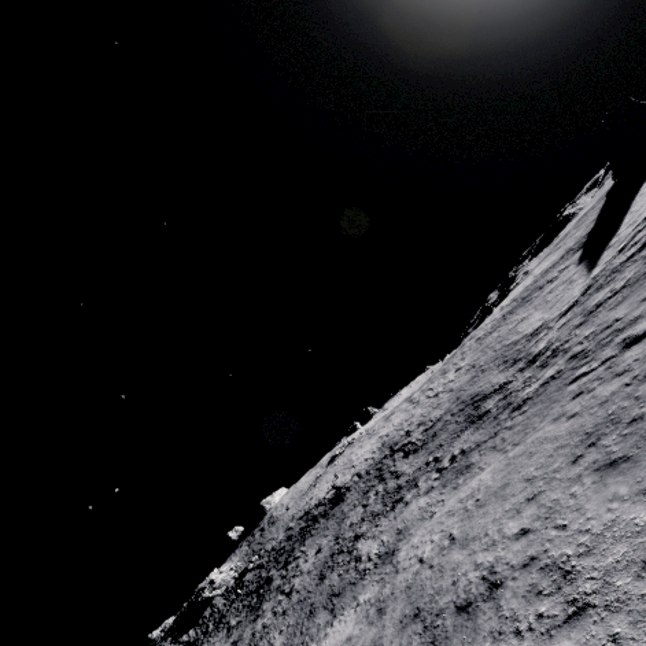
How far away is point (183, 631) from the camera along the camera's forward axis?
4694 centimetres

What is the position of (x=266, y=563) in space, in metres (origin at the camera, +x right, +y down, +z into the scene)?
(-5.45, 23.41, 43.48)

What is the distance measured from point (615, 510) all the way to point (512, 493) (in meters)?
4.40

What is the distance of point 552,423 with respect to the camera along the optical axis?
12514mm

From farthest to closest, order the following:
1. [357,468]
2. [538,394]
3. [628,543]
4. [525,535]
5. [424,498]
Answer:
[357,468] > [424,498] > [538,394] > [525,535] > [628,543]

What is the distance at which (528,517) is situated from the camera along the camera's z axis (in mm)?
9603

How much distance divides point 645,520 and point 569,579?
1481mm

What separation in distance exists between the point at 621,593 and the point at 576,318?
15744 millimetres

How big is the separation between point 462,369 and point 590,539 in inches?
1158

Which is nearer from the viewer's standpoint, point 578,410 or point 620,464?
point 620,464

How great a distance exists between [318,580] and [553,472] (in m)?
18.7

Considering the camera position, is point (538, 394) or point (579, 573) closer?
point (579, 573)

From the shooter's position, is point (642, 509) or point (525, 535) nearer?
point (642, 509)

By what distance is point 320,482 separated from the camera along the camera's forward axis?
53060mm

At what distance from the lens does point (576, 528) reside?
305 inches

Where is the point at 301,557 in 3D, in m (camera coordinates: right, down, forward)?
(-1.61, 17.50, 33.26)

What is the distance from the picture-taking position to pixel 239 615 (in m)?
37.0

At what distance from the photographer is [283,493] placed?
7353cm

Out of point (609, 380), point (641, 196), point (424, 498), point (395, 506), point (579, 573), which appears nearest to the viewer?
point (579, 573)

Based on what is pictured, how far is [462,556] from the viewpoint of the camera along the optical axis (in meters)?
11.2

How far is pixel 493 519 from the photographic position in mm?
11233

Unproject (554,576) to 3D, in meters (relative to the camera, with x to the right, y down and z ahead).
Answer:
(3.79, 4.14, 7.29)

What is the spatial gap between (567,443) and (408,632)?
233 inches
